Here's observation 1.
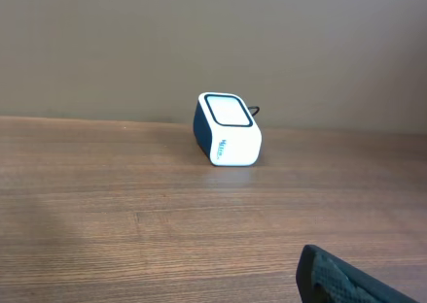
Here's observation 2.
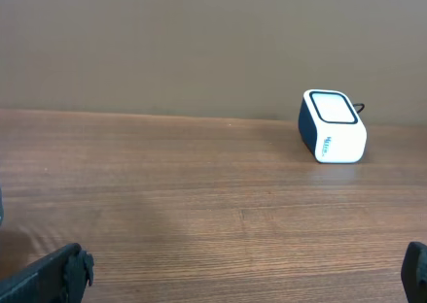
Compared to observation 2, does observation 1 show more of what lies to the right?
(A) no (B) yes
(B)
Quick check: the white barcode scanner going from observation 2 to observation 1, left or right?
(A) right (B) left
(B)
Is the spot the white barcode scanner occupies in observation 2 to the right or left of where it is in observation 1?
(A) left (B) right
(B)
